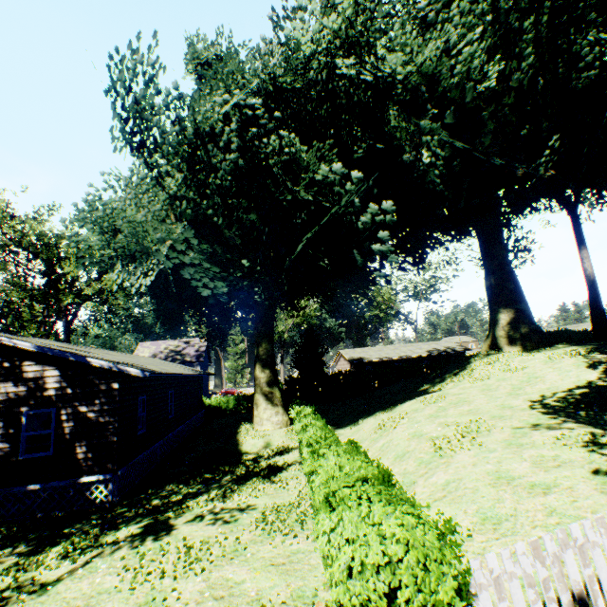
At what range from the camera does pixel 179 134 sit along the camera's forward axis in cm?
1057

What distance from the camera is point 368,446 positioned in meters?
12.6

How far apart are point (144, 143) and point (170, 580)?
1359 cm

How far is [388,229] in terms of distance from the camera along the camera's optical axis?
28.7 meters

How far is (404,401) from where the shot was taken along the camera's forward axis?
18.6 m

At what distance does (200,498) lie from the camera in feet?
34.7

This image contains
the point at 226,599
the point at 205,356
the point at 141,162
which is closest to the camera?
the point at 226,599

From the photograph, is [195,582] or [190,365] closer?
[195,582]

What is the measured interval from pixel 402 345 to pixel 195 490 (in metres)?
48.7

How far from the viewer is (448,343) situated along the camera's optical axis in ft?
180

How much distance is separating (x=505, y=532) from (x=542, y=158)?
15195 mm

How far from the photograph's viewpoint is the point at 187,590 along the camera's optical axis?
6.02 meters

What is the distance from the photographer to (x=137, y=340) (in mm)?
79188

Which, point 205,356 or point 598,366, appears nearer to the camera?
point 598,366

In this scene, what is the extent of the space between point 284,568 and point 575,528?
17.8 feet

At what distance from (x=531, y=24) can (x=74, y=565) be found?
23.8 metres

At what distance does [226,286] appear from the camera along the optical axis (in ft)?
52.4

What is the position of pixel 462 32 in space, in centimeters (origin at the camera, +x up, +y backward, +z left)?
(1111, -1245, -652)

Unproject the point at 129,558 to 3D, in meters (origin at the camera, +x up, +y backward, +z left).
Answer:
(-6.17, -7.36, 4.22)

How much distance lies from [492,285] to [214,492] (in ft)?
68.0

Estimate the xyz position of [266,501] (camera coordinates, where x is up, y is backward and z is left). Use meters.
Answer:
(-6.41, -9.84, 1.21)

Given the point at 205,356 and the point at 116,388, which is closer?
the point at 116,388

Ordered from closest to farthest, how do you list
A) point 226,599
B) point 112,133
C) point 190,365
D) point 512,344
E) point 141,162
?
point 226,599 < point 112,133 < point 141,162 < point 512,344 < point 190,365
